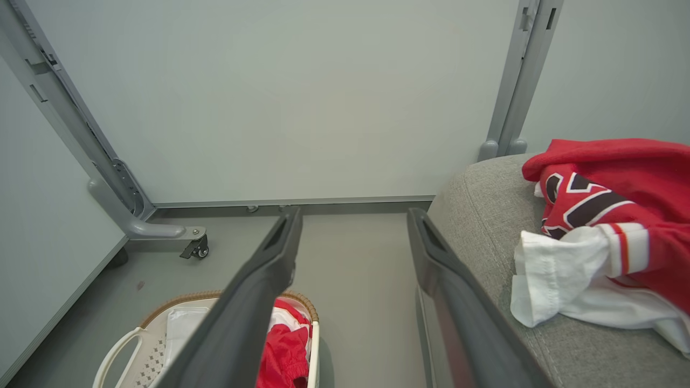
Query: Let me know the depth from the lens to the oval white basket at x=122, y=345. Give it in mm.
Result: About 375 mm.
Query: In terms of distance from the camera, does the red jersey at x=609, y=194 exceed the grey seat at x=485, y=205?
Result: No.
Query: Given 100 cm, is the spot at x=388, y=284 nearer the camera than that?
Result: Yes.
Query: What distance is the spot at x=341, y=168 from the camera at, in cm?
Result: About 67.7 cm.
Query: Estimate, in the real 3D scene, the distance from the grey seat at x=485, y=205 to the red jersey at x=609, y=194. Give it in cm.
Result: About 12.8 cm.
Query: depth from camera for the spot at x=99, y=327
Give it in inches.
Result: About 22.4 in.
